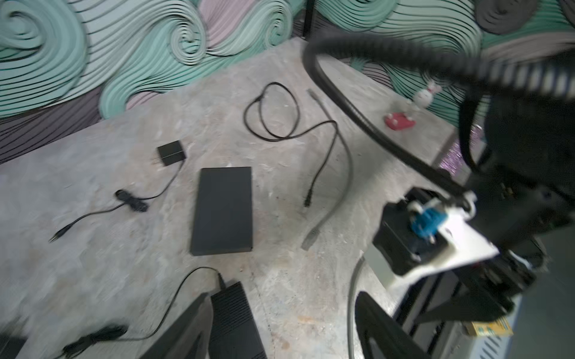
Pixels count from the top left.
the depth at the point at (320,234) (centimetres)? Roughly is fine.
38 centimetres.
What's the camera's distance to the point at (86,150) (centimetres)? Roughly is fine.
44 centimetres.
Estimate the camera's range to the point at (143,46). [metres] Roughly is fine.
0.49 metres.
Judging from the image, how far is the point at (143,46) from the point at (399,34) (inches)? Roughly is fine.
28 inches.
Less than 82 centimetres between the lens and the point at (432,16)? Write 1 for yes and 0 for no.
1
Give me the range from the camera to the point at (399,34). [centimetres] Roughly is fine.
62 centimetres.
